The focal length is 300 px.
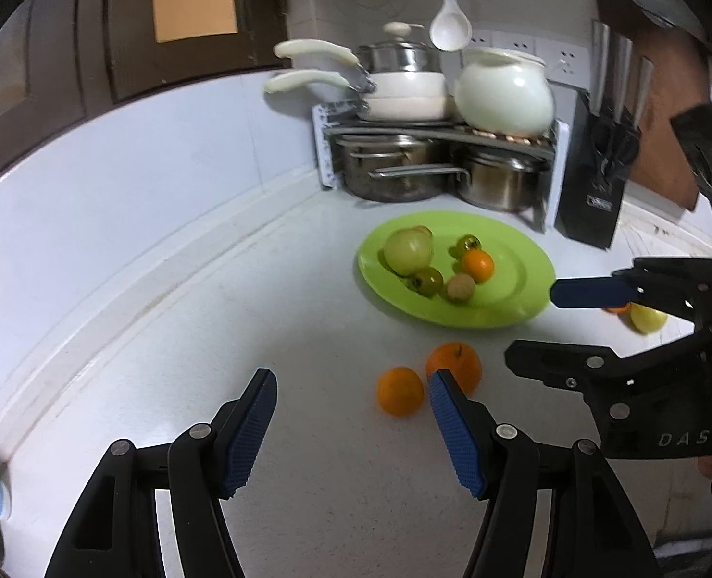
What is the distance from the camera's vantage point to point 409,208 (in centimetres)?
45.3

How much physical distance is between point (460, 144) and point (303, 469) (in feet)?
1.658

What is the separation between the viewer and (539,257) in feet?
0.970

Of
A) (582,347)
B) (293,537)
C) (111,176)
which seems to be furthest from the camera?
(111,176)

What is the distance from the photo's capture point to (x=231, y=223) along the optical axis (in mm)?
391

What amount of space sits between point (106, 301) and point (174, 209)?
0.475 ft

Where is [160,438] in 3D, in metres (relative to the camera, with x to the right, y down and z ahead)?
(-0.158, 0.120, 0.179)

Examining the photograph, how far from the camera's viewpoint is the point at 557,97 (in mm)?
369

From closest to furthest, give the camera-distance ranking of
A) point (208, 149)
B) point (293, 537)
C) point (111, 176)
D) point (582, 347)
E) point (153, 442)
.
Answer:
point (582, 347)
point (293, 537)
point (153, 442)
point (111, 176)
point (208, 149)

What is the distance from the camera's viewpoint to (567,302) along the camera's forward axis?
0.150 metres

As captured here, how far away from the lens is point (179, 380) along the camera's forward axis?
22.6 cm

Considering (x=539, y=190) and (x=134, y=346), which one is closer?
(x=134, y=346)

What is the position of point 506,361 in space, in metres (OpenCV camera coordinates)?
(0.072, 0.034, 0.125)

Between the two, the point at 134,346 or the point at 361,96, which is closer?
the point at 134,346

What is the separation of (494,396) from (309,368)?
5.80 inches

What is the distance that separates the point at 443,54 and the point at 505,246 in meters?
0.426

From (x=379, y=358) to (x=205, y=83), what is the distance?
1.302ft

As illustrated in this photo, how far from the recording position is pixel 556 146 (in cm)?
28.5

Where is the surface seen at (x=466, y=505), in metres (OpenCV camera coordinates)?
(0.068, 0.131, 0.135)

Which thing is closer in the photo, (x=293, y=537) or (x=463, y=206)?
(x=293, y=537)

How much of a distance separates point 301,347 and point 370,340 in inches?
2.38

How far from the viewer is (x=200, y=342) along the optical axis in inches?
10.31

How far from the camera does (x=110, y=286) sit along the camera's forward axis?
26.3 centimetres
